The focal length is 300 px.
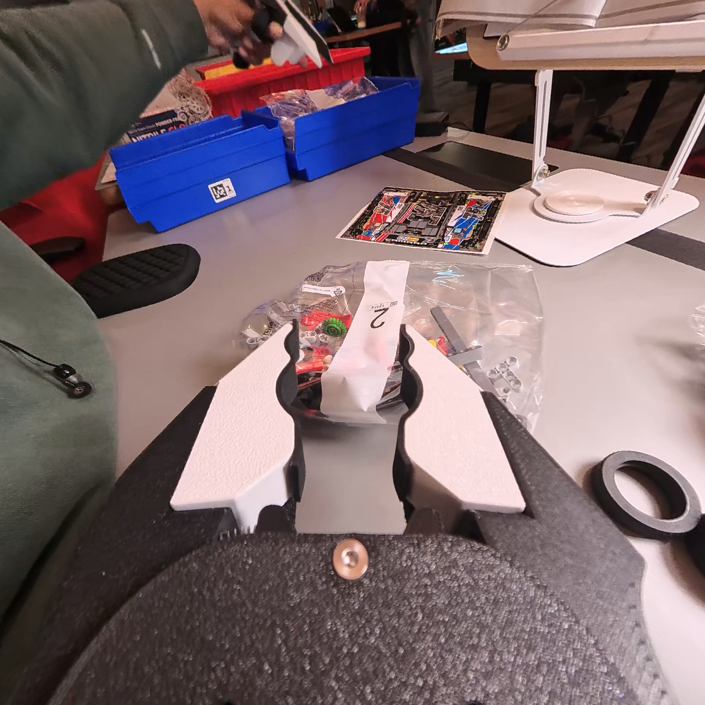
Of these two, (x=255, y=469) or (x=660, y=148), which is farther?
(x=660, y=148)

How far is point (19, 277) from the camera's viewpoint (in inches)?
10.21

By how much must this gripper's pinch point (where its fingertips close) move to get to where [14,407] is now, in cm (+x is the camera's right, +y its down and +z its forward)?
(-24.9, 5.5, 6.5)

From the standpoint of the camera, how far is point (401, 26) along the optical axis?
259.6cm

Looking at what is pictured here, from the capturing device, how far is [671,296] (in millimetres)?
261

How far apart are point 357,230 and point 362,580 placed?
432 mm

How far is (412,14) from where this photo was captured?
2.563 m

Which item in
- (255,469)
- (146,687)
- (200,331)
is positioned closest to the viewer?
(146,687)

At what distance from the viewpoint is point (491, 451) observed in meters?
0.073

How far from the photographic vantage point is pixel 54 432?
0.746 ft

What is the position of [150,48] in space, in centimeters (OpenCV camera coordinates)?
(-26.1, -39.3, 38.3)

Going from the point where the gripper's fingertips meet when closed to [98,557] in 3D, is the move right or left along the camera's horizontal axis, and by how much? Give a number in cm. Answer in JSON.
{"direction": "left", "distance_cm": 4.5}

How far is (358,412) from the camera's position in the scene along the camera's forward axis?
0.160m

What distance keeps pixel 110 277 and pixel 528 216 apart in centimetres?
55.6

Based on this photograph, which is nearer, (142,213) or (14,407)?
(14,407)

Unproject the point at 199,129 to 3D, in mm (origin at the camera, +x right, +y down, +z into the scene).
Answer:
(-320, -465, 618)

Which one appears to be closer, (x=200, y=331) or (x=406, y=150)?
(x=200, y=331)

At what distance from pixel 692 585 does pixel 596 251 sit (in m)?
0.291

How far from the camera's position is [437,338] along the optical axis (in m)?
0.223

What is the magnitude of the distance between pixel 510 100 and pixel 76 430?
4239 millimetres

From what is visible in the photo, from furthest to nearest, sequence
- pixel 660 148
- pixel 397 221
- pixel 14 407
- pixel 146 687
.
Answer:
pixel 660 148 > pixel 397 221 > pixel 14 407 > pixel 146 687

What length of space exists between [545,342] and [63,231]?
1.047 meters

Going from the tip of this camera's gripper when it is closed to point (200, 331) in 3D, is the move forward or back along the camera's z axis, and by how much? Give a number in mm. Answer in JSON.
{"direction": "forward", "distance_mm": 175}

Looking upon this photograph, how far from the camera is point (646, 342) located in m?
0.234

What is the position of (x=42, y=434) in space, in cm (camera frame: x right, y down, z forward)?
(-23.2, 6.1, 22.1)

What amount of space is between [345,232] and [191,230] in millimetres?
287

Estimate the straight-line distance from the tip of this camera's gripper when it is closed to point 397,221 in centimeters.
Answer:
33.3
